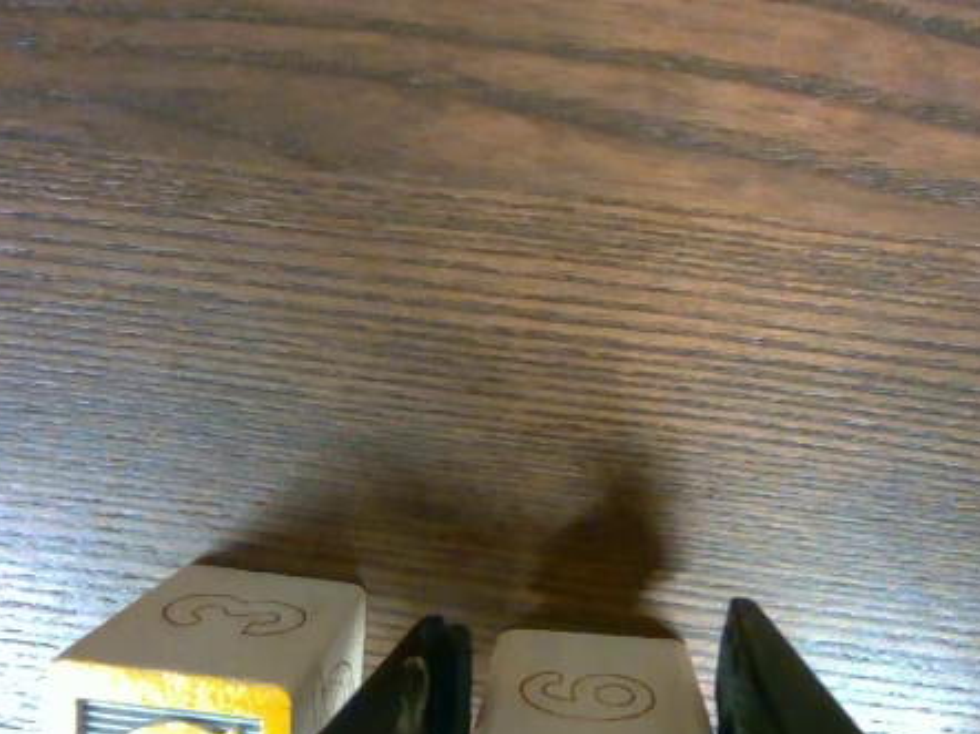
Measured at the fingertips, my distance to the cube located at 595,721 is 0.4 in.
